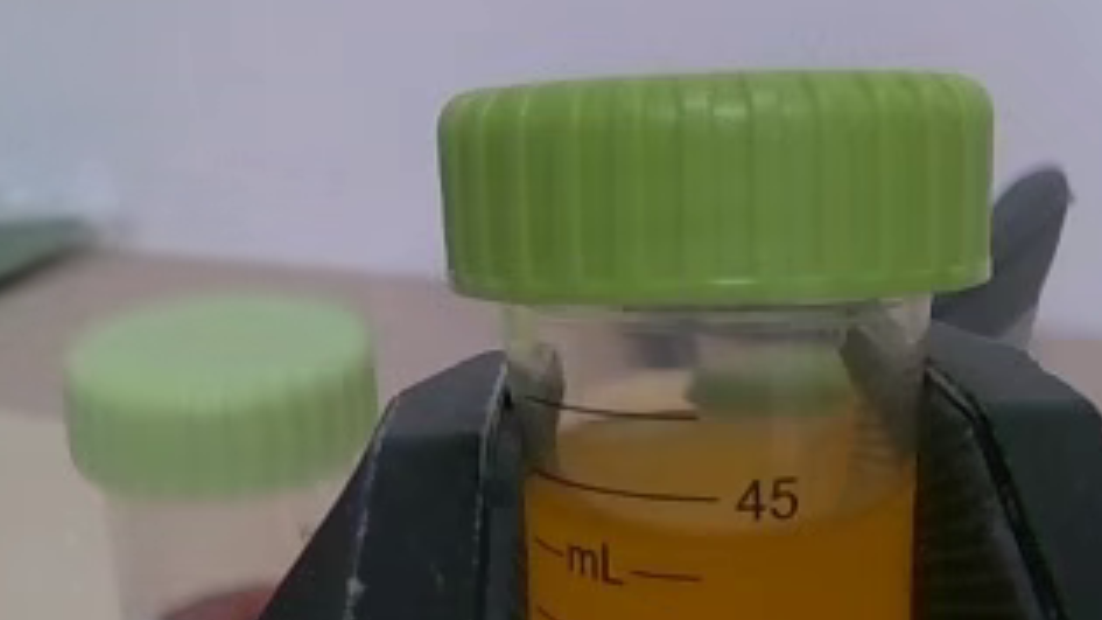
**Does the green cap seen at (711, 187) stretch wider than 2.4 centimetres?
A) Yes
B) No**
B)

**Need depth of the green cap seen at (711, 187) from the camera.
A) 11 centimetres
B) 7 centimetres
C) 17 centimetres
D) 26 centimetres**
B)

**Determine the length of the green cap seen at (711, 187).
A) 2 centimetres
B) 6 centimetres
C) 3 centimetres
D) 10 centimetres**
C)

